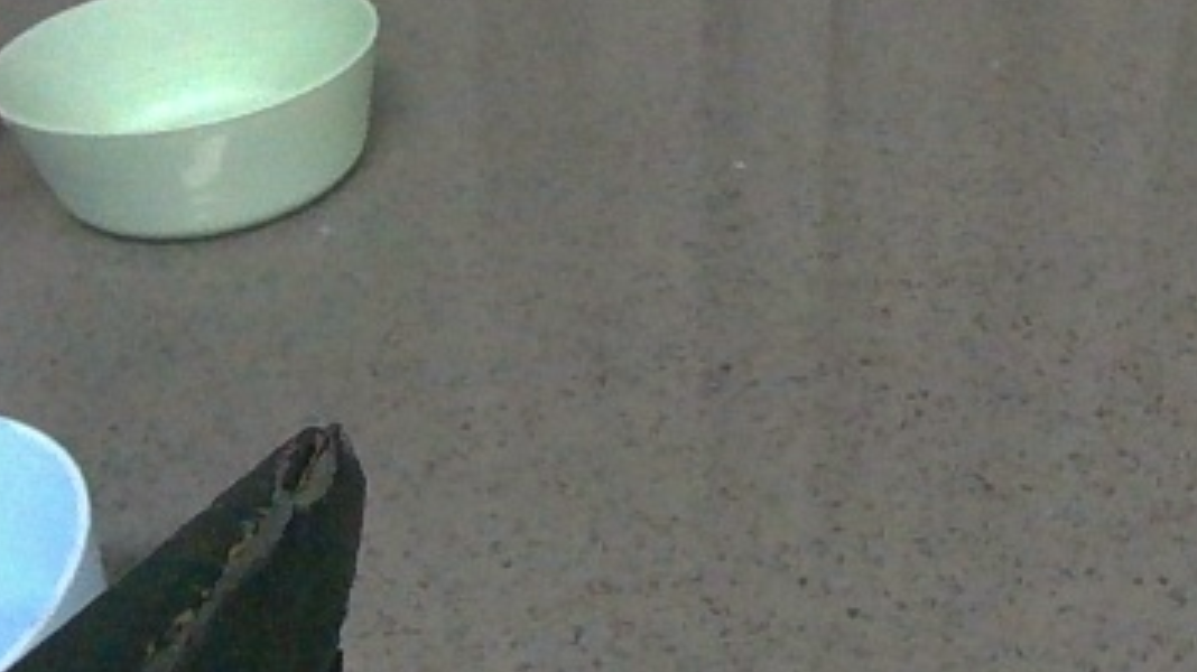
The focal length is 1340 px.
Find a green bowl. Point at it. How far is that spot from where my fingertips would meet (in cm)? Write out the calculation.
Where the fingertips would meet: pixel (860, 454), depth ~ 10.0 cm
Green bowl: pixel (152, 152), depth ~ 37.8 cm
Forward = object depth - fingertip depth = 37.8 - 10.0 = 27.8 cm
Right of the fingertips ~ -17.9 cm
Down from the fingertips ~ -2.3 cm
Total distance = sqrt(forward**2 + right**2 + down**2) = sqrt(27.8**2 + (-17.9)**2 + (-2.3)**2) = 33.1 cm
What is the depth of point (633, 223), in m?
0.416
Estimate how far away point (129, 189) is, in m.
0.388
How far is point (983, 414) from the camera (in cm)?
33.7
